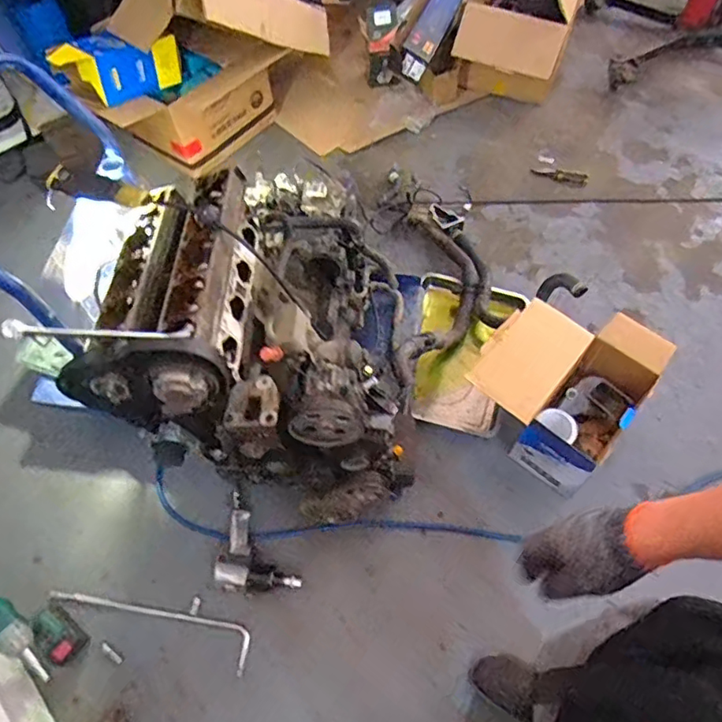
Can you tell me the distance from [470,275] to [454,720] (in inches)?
45.83

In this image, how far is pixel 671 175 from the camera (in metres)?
2.093

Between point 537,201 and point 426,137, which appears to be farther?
point 426,137

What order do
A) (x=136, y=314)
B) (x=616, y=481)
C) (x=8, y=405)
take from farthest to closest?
(x=8, y=405)
(x=616, y=481)
(x=136, y=314)

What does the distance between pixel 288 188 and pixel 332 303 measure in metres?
0.331

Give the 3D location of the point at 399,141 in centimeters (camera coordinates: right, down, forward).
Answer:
(15.9, -91.5, 233.2)

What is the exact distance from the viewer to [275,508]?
1427mm

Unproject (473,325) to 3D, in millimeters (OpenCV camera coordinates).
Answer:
(338, -108, 1682)

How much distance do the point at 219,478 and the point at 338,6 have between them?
6.117 feet

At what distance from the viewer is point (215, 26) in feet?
5.926

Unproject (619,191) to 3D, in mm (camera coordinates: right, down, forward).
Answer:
(950, -625, 2059)

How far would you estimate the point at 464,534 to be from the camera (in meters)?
1.430

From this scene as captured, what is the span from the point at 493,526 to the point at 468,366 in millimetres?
477

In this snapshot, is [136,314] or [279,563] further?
[279,563]

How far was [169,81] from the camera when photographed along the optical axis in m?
1.950

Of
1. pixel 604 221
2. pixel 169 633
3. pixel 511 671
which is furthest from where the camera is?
pixel 604 221

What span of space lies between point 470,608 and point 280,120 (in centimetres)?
204.2

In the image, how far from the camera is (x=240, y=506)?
142.4cm

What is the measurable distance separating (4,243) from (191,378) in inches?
72.90

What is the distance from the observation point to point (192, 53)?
192.4 centimetres

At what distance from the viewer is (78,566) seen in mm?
1412

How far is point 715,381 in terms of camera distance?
165.6 cm

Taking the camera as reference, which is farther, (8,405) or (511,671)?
(8,405)
